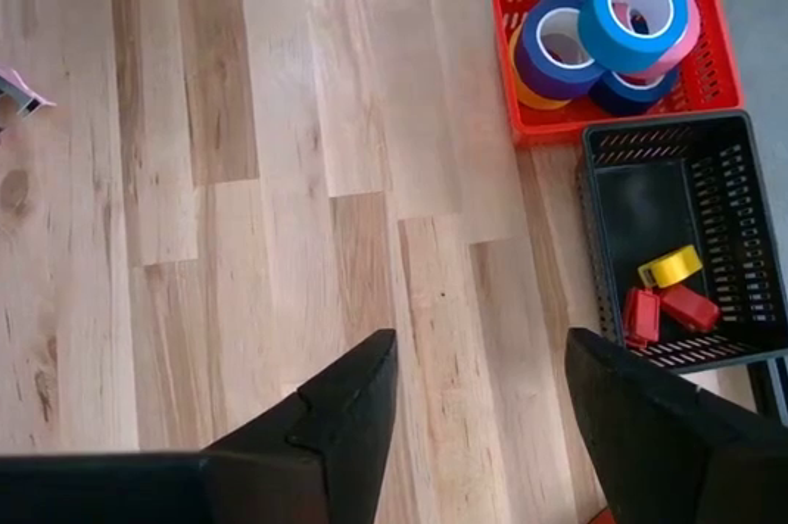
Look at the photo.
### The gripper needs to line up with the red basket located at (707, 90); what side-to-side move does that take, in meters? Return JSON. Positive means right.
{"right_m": 0.169}

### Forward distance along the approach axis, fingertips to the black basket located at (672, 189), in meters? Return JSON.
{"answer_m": 0.245}

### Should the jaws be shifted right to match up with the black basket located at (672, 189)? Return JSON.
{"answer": true}

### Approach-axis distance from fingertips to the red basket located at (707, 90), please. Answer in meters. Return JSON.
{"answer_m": 0.248}

